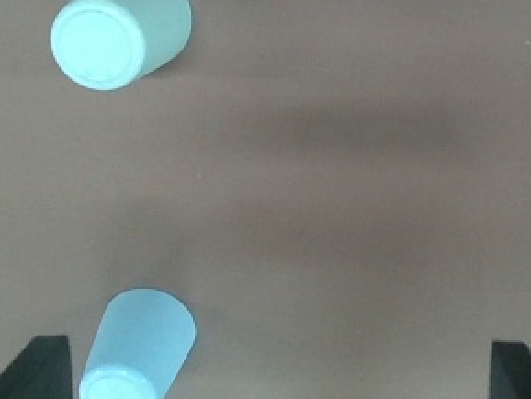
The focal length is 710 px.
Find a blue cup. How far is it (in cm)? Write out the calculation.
Location: (136, 357)
Endpoints: (95, 339), (174, 378)
Size in the image = √((174 − 95)² + (378 − 339)²) = 88 px
Actual size ≈ 6.5 cm
Distance = focal length × actual size ÷ size in the image = 710 × 6.5 ÷ 88 = 52.4 cm
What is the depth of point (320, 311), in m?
0.567
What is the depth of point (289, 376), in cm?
59.0
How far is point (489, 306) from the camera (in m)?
0.561
